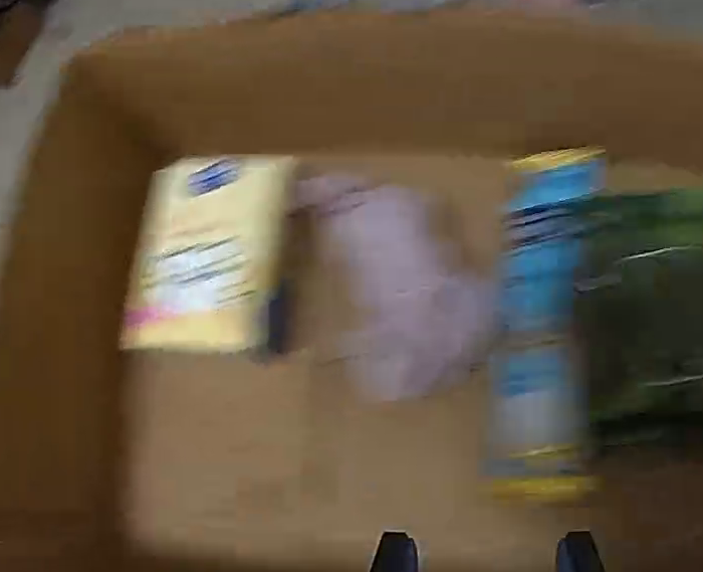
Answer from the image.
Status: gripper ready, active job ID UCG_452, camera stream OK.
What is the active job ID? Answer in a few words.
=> UCG_452
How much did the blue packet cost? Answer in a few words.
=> Can't tell from the photo.
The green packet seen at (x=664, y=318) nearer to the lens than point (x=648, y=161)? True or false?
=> true
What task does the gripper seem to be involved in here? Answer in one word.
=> Picking
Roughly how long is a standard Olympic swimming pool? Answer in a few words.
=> About 50 metres
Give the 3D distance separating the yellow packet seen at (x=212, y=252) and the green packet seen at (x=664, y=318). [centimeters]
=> It comes to 20.4 centimeters.
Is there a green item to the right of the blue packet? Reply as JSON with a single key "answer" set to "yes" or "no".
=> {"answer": "yes"}
